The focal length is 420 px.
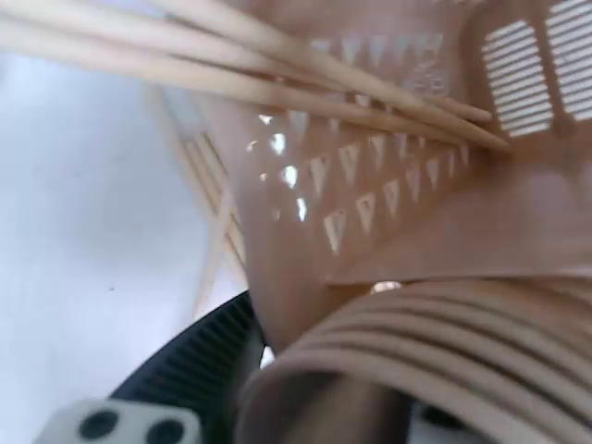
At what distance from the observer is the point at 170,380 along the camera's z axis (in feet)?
0.28

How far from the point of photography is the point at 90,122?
0.17m

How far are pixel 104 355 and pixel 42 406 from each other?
0.110 feet

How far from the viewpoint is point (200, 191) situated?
0.18 meters

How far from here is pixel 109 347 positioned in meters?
0.18

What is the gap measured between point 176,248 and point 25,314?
0.215ft

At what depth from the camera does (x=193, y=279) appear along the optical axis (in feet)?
0.59

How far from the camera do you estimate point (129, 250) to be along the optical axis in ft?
0.57

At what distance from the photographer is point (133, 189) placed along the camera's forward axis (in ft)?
0.56

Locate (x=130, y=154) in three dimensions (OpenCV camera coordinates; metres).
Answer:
(-0.071, -0.027, 0.170)

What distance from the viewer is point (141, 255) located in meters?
0.17

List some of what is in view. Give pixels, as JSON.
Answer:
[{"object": "ribbed cup", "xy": [444, 361]}]

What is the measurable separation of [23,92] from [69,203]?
4.5cm

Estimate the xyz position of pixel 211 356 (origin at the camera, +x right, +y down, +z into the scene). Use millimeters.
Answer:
(-21, 30, 94)
